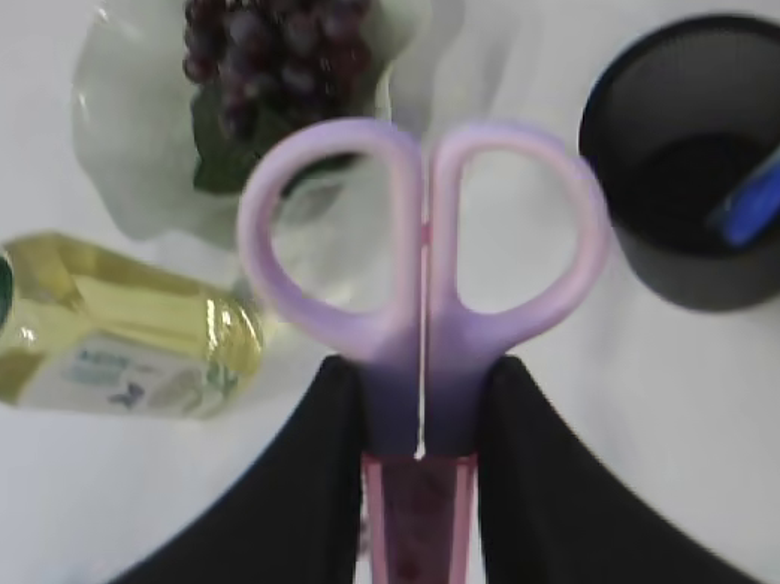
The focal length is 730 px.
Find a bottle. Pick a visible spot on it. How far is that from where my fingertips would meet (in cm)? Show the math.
Where the fingertips would meet: pixel (417, 376), depth ≈ 12.1 cm
Bottle: pixel (57, 321), depth ≈ 28.6 cm
Ahead = object depth - fingertip depth = 28.6 - 12.1 = 16.5 cm
Right of the fingertips ≈ -14.1 cm
Down from the fingertips ≈ 1.3 cm
Distance = √(ahead² + right² + down²) = √(16.5² + (-14.1)² + 1.3²) = 21.7 cm
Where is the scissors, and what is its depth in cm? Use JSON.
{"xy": [413, 377], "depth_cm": 10.9}
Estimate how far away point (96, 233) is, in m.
0.474
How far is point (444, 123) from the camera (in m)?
0.397
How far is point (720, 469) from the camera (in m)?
0.301
